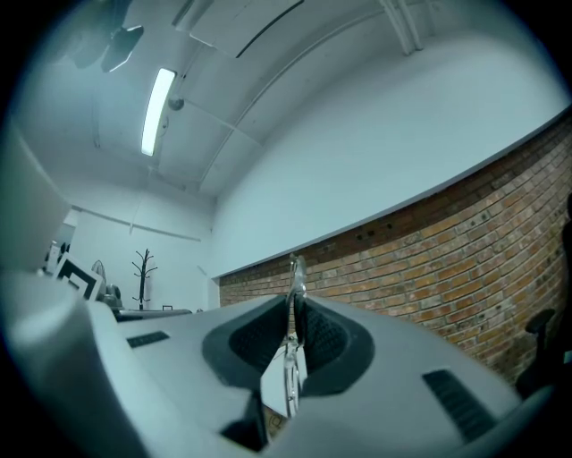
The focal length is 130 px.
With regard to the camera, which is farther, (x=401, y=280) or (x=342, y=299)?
(x=342, y=299)

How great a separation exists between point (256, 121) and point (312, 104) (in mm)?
830

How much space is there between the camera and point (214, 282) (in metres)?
2.130

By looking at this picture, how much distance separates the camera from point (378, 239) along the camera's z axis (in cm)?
71.5

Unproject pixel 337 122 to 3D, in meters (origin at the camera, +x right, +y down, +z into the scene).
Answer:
(0.423, -0.898, 0.942)

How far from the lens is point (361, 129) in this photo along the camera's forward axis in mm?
773

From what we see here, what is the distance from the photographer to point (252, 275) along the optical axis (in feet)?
4.920

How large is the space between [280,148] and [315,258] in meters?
1.321

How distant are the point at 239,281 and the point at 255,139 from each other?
2.080m

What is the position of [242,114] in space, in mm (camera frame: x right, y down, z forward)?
(-621, -1568, 1476)

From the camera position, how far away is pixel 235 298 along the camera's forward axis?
1663mm

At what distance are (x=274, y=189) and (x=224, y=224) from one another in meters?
1.269

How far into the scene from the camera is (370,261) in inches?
28.19

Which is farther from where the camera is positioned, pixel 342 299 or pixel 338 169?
pixel 338 169

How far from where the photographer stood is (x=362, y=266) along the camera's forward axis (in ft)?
2.437

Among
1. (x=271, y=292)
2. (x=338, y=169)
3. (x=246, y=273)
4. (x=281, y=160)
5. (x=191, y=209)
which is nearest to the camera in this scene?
(x=338, y=169)

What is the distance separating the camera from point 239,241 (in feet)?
5.199
